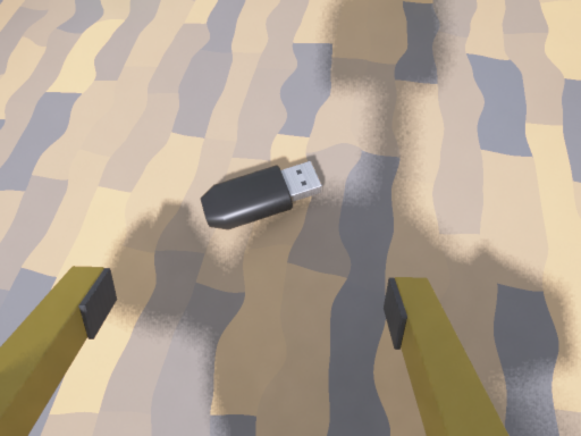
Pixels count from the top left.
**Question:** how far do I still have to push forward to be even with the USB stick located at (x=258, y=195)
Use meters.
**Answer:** 0.041 meters

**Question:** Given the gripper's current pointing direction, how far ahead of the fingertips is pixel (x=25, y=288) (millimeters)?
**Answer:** 25 millimeters

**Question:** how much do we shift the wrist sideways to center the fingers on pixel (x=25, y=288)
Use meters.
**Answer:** Left by 0.082 meters

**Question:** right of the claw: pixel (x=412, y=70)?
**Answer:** Yes

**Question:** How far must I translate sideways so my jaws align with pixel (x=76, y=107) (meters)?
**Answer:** Left by 0.088 meters

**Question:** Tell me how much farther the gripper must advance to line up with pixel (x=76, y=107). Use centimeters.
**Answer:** 9.9 centimeters

